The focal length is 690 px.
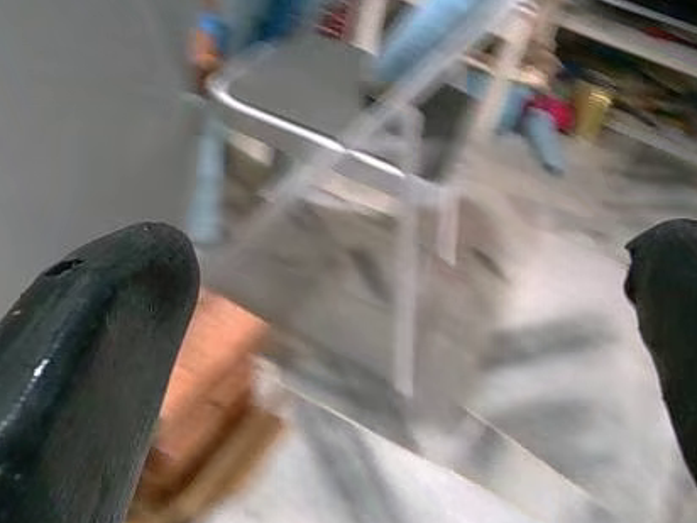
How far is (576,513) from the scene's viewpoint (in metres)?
1.039

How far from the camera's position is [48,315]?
0.230ft

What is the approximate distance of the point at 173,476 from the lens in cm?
87.6

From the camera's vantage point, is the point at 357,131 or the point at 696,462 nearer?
the point at 696,462

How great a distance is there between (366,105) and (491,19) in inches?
11.97

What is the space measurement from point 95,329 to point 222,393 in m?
0.863

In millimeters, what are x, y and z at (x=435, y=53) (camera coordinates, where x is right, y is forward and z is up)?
(120, 925, 286)

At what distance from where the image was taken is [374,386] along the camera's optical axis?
3.783ft

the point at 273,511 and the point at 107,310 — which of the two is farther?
the point at 273,511

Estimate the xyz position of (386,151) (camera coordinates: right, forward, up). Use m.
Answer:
(0.051, 0.923, 0.149)

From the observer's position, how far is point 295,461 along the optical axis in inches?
40.23

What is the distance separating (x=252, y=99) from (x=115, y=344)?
37.41 inches

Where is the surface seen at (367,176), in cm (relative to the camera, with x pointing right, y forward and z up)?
(2.7, 95.5, 11.9)

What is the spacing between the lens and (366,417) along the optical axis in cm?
110.4

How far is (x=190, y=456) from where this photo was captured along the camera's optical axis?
0.893m

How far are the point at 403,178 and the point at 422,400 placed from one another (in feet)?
1.360

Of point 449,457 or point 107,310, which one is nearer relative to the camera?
point 107,310

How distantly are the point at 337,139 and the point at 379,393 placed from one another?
1.439ft

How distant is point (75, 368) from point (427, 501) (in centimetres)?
101.1

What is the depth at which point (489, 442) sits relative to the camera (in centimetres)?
110.9

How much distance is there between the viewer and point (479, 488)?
3.424ft
